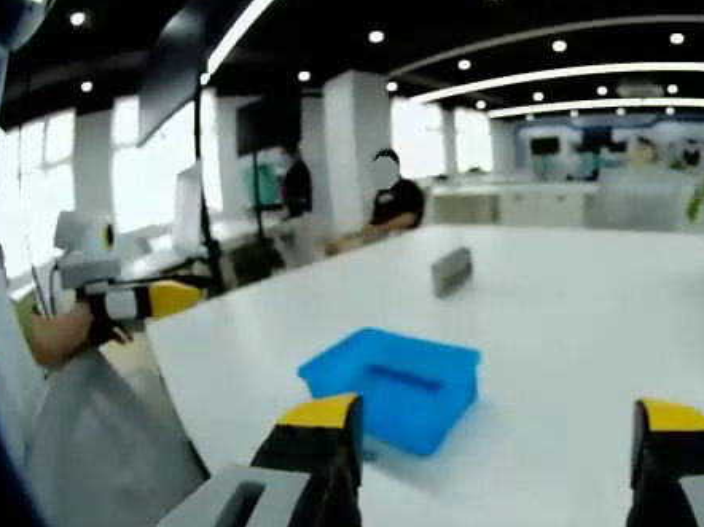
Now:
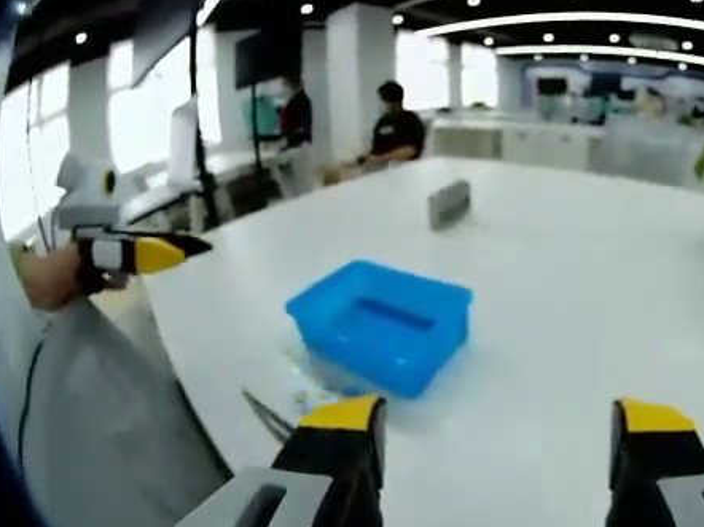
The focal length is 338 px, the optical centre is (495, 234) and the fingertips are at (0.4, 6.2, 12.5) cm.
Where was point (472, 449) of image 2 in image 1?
[487, 501]
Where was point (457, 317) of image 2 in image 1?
[466, 378]
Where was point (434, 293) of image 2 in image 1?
[442, 356]
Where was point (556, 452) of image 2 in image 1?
[570, 498]
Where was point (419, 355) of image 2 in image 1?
[430, 416]
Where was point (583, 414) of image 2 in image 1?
[594, 460]
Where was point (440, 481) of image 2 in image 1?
out of view
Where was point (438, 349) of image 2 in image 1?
[449, 409]
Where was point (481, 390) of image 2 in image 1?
[493, 446]
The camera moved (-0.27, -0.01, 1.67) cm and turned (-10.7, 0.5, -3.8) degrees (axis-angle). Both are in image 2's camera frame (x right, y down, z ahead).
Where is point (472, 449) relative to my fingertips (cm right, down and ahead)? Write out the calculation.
In image 1: (487, 501)
Lens distortion: too large to triangulate
Depth by eye ≈ 21.8 cm
Right of the camera ≈ -1.8 cm
Down from the camera ≈ 16.2 cm
From the fingertips = (right, down, depth) − fingertips = (-1.8, 16.2, 21.8) − (0.4, 6.2, 12.5) = (-2.2, 10.0, 9.3) cm
Between the fingers? no
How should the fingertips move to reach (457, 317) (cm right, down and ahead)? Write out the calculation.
In image 1: (466, 378)
Lens distortion: too large to triangulate
Depth by eye ≈ 30.3 cm
Right of the camera ≈ -3.5 cm
Down from the camera ≈ 7.6 cm
From the fingertips = (right, down, depth) − fingertips = (-3.5, 7.6, 30.3) − (0.4, 6.2, 12.5) = (-3.9, 1.4, 17.8) cm
Between the fingers? no
